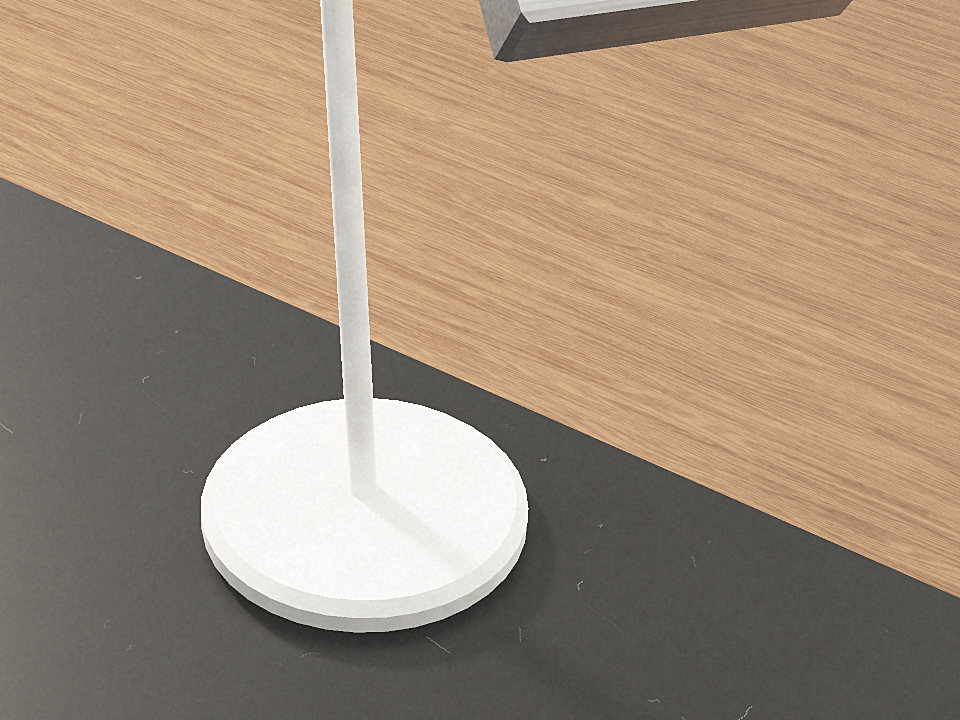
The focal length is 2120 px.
Operator: Estimate how far from the lens pixel 803,47 is. Give it in feet.
Robot: 9.7 feet
Operator: Any idea how far pixel 853,230 is from pixel 803,47? Give it in feet.
Robot: 1.5 feet
Operator: Depth estimate for pixel 853,230, please. Give it in feet.
Robot: 8.5 feet
Operator: how far apart pixel 220,501 and pixel 757,37
Give it in feet.
Robot: 7.3 feet
Operator: farther from camera: pixel 466,682 or pixel 473,117?
Robot: pixel 473,117
Operator: In three-dimensional space, how far apart are pixel 473,117 and pixel 466,682? Give it in feet.
Robot: 6.5 feet
